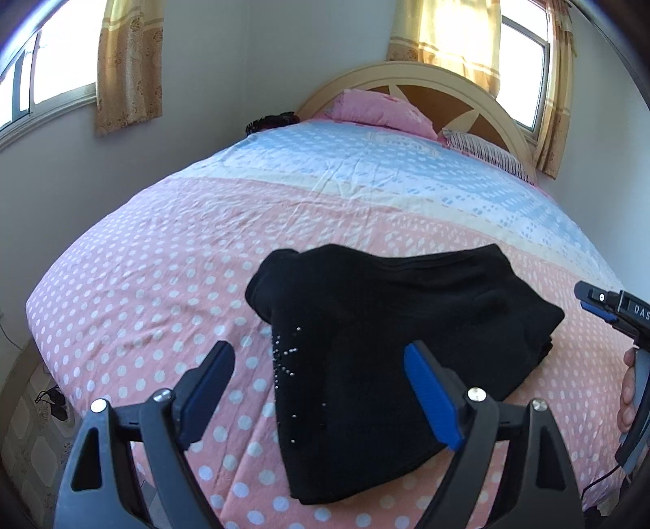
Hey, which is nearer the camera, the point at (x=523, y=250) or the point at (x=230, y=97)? the point at (x=523, y=250)
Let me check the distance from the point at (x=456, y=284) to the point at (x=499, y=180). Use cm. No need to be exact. 94 centimetres
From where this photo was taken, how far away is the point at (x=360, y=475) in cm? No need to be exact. 9 centimetres
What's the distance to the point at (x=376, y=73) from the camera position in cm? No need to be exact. 126 centimetres
